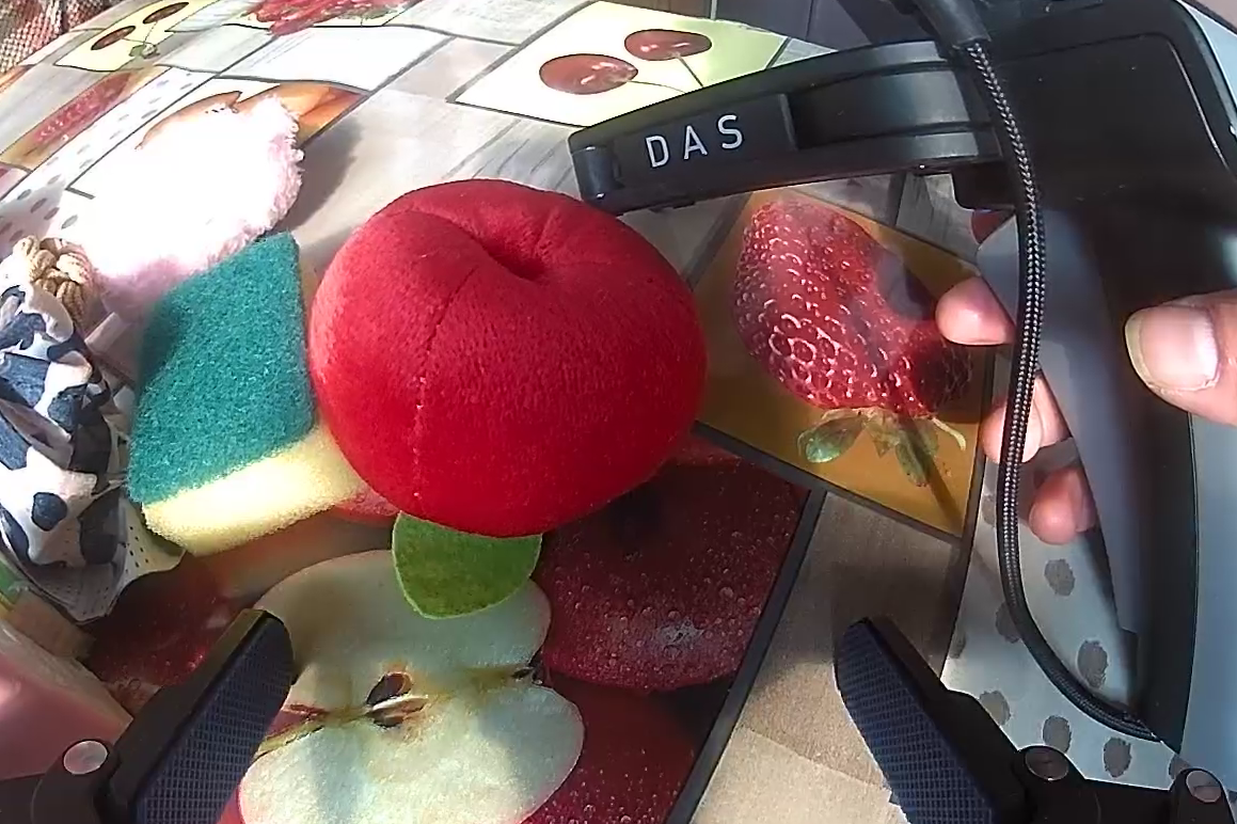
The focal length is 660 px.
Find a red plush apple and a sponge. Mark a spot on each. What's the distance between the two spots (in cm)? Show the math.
Red plush apple: at (506, 355), depth: about 8.8 cm
Sponge: at (233, 456), depth: about 10.0 cm
Gap in the image plane: about 4.9 cm
Depth gap = 10.0 - 8.8 = 1.2 cm
Straight-line distance = sqrt(gap in the image plane^2 + depth gap^2) = sqrt(4.9^2 + 1.2^2) = 5.0 cm
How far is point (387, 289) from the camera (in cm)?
9.2
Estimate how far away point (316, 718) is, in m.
0.103
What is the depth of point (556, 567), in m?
0.121
